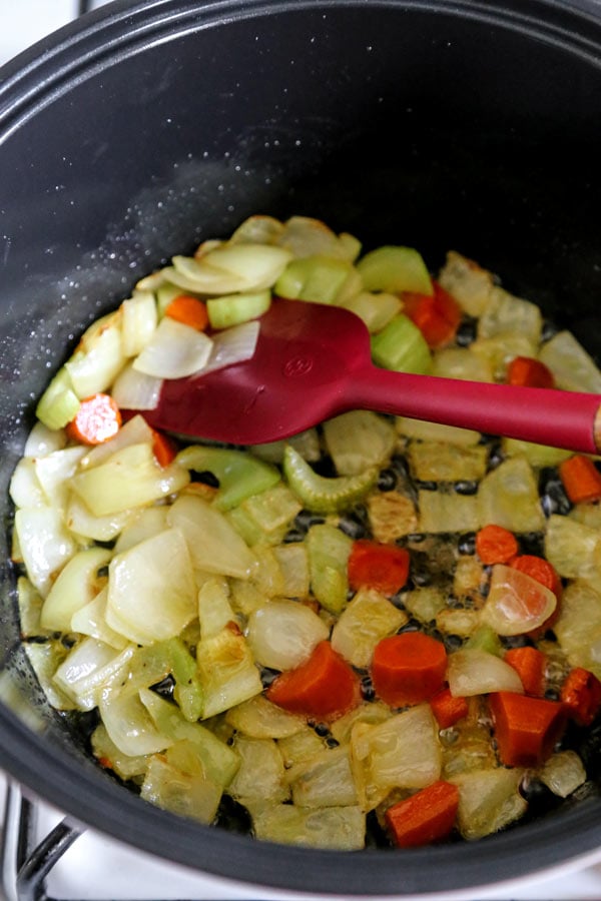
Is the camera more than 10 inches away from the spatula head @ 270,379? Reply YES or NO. YES
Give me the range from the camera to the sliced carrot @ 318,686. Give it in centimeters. ~38.3 centimeters
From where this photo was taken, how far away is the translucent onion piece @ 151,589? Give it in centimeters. ~39.4 centimeters
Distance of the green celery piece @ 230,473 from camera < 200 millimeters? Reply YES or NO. NO
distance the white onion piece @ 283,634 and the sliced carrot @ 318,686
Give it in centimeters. ~1.9 centimeters
